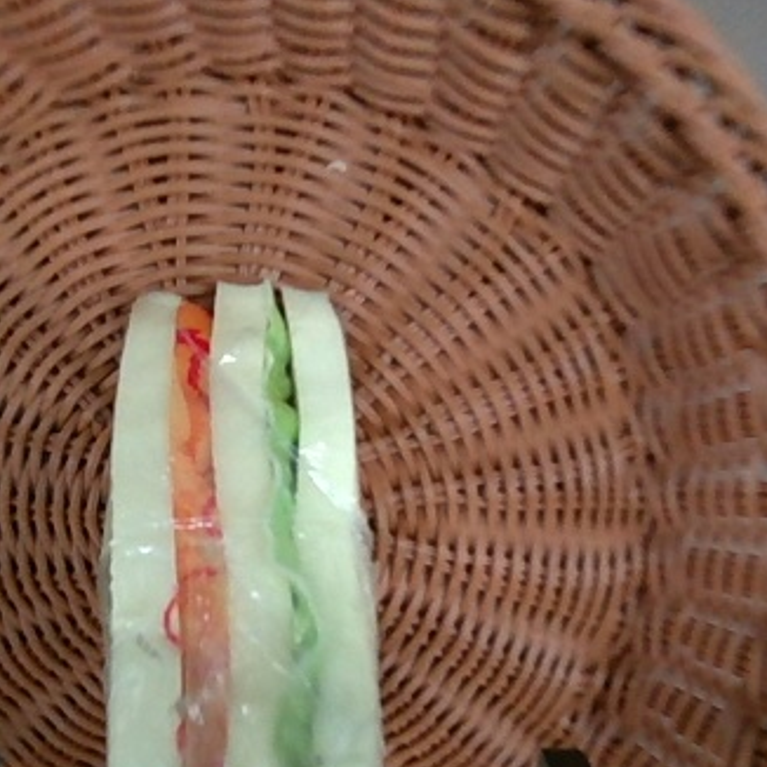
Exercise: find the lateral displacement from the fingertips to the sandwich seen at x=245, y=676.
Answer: left by 0.5 cm
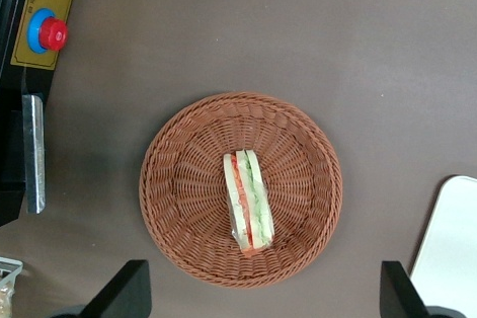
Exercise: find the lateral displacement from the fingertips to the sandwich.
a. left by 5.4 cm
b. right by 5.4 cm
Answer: a
